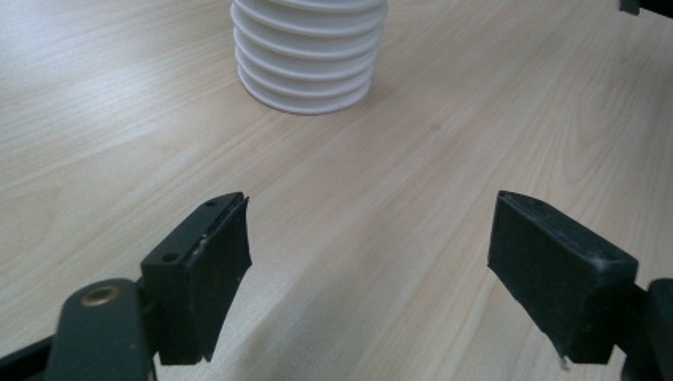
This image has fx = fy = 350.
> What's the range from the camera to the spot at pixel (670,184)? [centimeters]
about 20.9 cm
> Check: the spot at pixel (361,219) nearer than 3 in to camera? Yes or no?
no
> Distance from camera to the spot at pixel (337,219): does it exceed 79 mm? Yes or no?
yes
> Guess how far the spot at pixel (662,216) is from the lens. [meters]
about 0.192 m
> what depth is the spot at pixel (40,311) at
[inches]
about 4.8 in
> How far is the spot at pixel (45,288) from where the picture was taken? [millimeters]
about 126 mm
